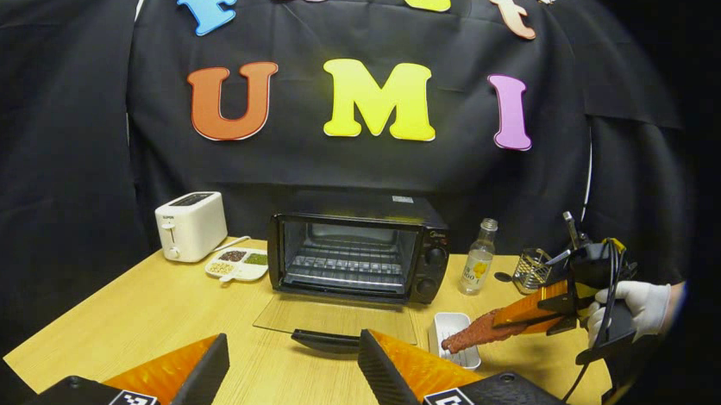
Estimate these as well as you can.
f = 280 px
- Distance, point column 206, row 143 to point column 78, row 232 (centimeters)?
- 52.9 centimeters.
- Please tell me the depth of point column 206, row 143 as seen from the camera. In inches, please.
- 28.9 inches.
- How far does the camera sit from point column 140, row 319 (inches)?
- 13.1 inches.
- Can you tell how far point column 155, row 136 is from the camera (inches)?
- 26.4 inches.
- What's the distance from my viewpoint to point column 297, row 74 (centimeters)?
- 72.8 centimeters.
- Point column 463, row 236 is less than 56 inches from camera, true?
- Yes.
